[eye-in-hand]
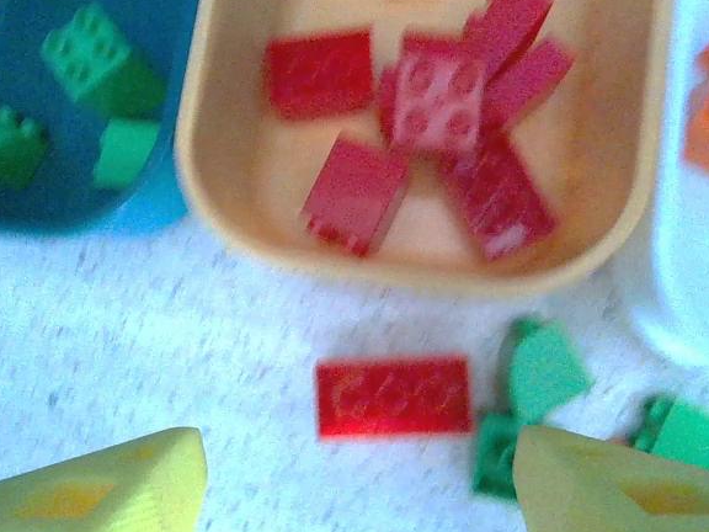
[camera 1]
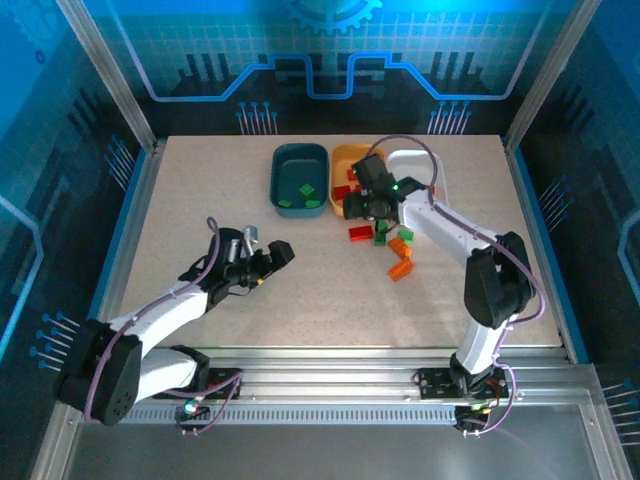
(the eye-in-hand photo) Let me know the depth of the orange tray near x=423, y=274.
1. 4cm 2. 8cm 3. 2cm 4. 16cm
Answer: 4. 16cm
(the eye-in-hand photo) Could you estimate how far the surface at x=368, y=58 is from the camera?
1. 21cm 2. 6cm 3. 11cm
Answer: 1. 21cm
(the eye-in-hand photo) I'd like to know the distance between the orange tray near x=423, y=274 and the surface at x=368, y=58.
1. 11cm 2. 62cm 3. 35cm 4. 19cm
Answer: 1. 11cm
